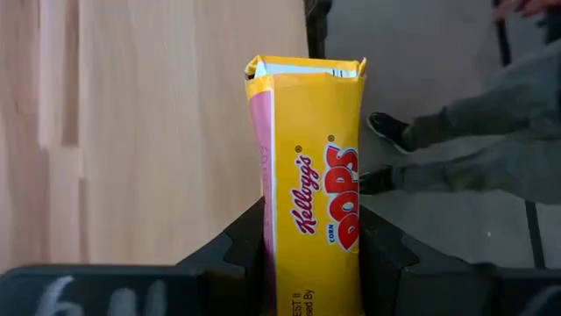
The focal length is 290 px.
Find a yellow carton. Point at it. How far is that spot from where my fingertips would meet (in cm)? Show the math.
Where the fingertips would meet: pixel (308, 210), depth ≈ 11.0 cm
Yellow carton: pixel (304, 91), depth ≈ 7.3 cm
Forward = object depth - fingertip depth = 7.3 - 11.0 = -3.7 cm
Right of the fingertips ≈ -0.4 cm
Down from the fingertips ≈ -3.7 cm
Distance = √(forward² + right² + down²) = √((-3.7)² + (-0.4)² + (-3.7)²) = 5.2 cm
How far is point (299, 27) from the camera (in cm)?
28.1
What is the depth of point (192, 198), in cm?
24.3
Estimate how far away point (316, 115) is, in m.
0.07
